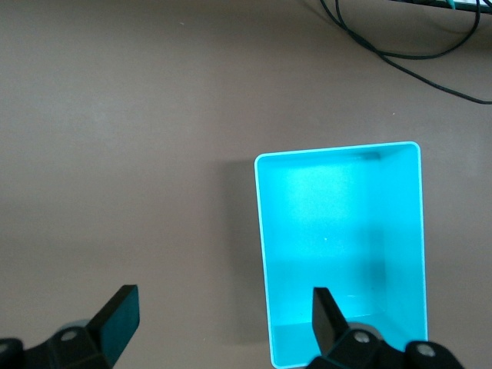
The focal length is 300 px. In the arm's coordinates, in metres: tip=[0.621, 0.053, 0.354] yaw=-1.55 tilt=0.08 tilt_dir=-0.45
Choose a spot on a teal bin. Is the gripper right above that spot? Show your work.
Teal bin: pixel (340, 209)
Going straight down, the gripper lands at: (232, 212)
Offset right in the image ≈ 0.192 m
Offset up in the image ≈ 0.000 m
Image right, in the arm's axes = (cos(yaw), sin(yaw)) = (cos(-1.55), sin(-1.55)) = (0.021, -1.000)
Image up, in the arm's axes = (-sin(yaw), cos(yaw)) = (1.000, 0.021)
Move = offset right × image right + offset up × image up = 0.192 × (0.021, -1.000) + 0.000 × (1.000, 0.021) = (0.004, -0.192) m
New position = tip + move = (0.621, 0.053) + (0.004, -0.192) = (0.625, -0.139) m
Length of the move = √(0.004² + (-0.192)²) = 0.192 m
Lined up (within 0.02 m)? 0.192 ≥ 0.02, so no
